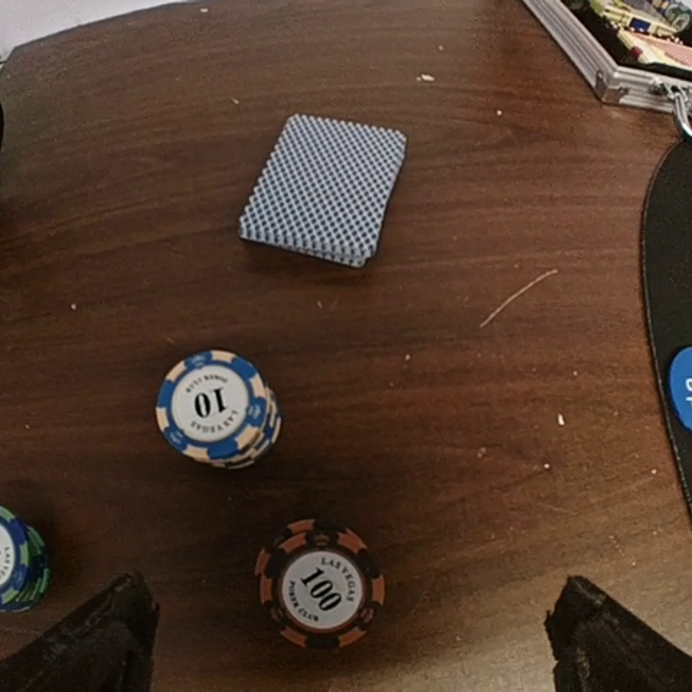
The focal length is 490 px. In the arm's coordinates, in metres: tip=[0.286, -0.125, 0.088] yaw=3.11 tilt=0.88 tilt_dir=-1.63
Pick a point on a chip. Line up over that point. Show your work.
Chip: at (320, 577)
Going straight down, the gripper lands at: (346, 600)
Error right in the image ≈ -0.008 m
Error up in the image ≈ 0.008 m
Image right, in the arm's axes = (cos(yaw), sin(yaw)) = (cos(3.11), sin(3.11)) = (-1.000, 0.032)
Image up, in the arm's axes = (-sin(yaw), cos(yaw)) = (-0.032, -1.000)
Move = error right × image right + error up × image up = -0.008 × (-1.000, 0.032) + 0.008 × (-0.032, -1.000) = (0.008, -0.008) m
Goal = tip + move = (0.286, -0.125) + (0.008, -0.008) = (0.294, -0.133) m
Distance to move = √(0.008² + (-0.008)²) = 0.011 m
Lined up before the move (within 0.02 m)? 0.011 < 0.02, so yes
